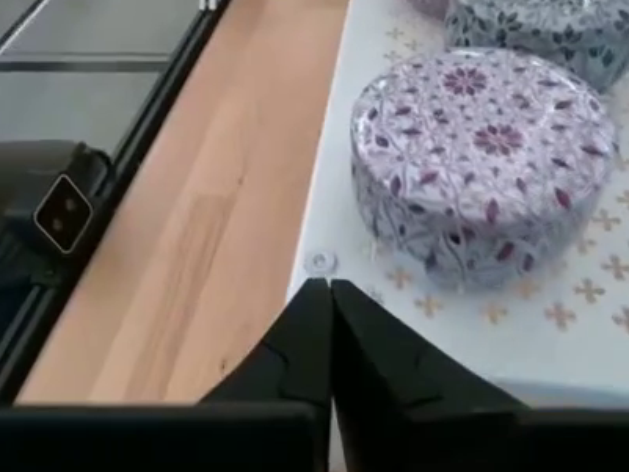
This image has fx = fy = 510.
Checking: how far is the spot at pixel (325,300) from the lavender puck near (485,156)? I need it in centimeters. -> Just about 5.3 centimetres.
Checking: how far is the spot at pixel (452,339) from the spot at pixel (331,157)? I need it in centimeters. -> Just about 7.5 centimetres.
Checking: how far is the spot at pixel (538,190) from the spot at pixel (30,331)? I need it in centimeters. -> Just about 32.5 centimetres.
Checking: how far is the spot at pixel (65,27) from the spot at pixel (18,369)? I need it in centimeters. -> Just about 235.2 centimetres.
